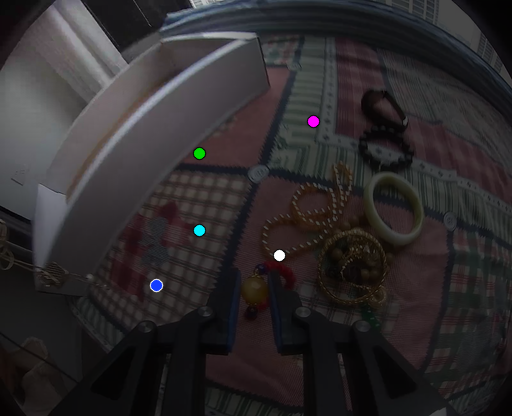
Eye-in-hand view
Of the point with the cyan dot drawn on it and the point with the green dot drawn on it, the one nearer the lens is the point with the cyan dot drawn on it.
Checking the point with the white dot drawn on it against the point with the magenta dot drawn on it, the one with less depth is the point with the white dot drawn on it.
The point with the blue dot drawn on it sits 8 inches from the camera.
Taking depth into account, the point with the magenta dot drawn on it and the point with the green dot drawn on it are 6 inches apart.
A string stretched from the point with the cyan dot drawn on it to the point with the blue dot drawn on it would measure 3 inches.
